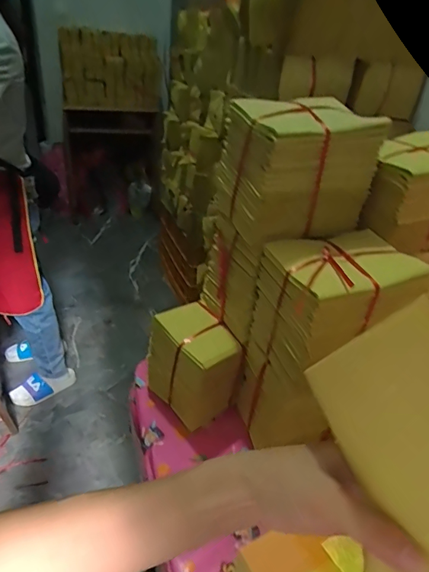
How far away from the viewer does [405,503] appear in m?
0.23

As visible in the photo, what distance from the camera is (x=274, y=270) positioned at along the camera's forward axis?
54.4 centimetres

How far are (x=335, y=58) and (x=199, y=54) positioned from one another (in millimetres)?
773

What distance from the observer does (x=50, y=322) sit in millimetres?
1530

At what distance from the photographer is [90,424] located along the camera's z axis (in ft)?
5.03

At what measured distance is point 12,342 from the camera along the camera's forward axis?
1.70 metres

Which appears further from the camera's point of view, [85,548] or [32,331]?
[32,331]

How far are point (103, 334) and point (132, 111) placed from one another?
1521 mm

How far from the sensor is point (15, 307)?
1447 mm

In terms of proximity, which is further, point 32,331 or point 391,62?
point 32,331

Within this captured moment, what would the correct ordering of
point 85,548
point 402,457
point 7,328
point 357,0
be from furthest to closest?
point 7,328 > point 357,0 > point 85,548 > point 402,457

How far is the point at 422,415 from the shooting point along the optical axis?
0.21 metres

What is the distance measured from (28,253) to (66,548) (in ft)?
3.81

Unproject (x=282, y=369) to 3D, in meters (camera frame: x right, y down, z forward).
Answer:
(0.087, 0.106, 0.546)

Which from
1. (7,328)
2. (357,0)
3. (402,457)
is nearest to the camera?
(402,457)

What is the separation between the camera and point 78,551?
287mm

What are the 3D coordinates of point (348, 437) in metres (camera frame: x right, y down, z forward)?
(0.080, 0.090, 0.254)

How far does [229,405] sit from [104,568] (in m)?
0.40

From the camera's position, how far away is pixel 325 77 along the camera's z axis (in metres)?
1.21

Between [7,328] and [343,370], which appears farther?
[7,328]

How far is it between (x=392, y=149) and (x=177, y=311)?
1.213 feet

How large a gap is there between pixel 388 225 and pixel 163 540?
43.9 centimetres

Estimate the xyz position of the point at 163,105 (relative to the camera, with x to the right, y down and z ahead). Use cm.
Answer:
(-31.4, -110.6, 262.0)
